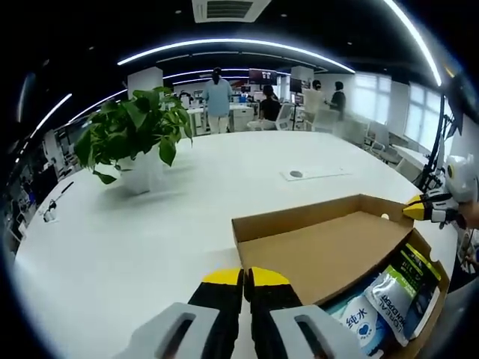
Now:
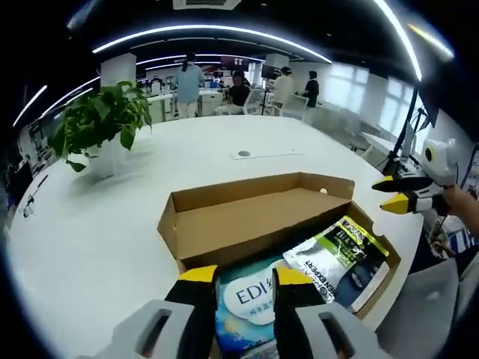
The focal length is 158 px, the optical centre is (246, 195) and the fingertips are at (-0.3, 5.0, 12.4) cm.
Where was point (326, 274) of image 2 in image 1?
[398, 306]
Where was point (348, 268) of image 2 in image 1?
[413, 297]
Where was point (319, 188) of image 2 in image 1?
[380, 212]
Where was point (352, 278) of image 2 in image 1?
[416, 307]
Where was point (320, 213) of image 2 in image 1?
[394, 246]
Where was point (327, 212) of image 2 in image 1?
[398, 243]
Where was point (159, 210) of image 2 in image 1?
[215, 238]
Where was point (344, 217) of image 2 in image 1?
[406, 244]
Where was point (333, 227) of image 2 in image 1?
[399, 257]
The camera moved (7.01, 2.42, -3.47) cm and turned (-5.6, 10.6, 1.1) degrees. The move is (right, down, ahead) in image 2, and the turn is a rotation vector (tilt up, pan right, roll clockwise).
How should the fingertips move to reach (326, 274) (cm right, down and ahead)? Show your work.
Match in image 1: (398, 306)
Lens distortion: too large to triangulate
Depth by eye: about 16.6 cm
Right of the camera: about 10.2 cm
Down from the camera: about 10.1 cm
From the fingertips = (right, down, depth) - fingertips = (10.2, 10.1, 16.6) - (-0.3, 5.0, 12.4) = (10.5, 5.1, 4.2) cm
Would closing now pinch that exact spot? no
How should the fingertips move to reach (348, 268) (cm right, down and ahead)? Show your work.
Match in image 1: (413, 297)
Lens distortion: too large to triangulate
Depth by eye: about 16.8 cm
Right of the camera: about 14.0 cm
Down from the camera: about 10.1 cm
From the fingertips = (right, down, depth) - fingertips = (14.0, 10.1, 16.8) - (-0.3, 5.0, 12.4) = (14.3, 5.1, 4.4) cm
Would closing now pinch that exact spot? no
